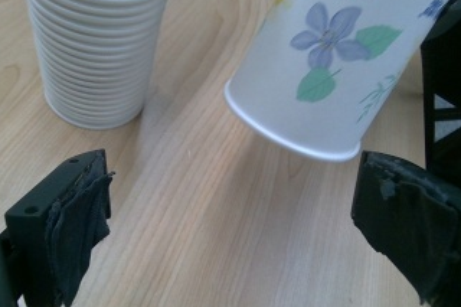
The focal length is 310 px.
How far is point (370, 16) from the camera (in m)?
0.101
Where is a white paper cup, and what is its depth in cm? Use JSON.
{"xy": [339, 38], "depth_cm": 10.6}
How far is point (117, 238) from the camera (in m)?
0.187
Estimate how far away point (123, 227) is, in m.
0.191
